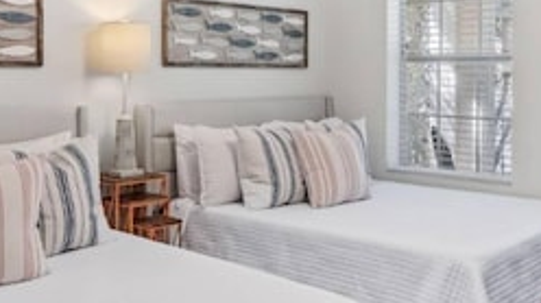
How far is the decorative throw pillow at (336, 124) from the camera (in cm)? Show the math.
Edges: (305, 121), (367, 150)
Real size ≈ 40.1 cm
Size in the image = √((367 - 305)² + (150 - 121)²) = 68 px
Focal length ≈ 690 px
Distance = focal length × real size / size in the image = 690 × 40.1 / 68 = 406.9 cm
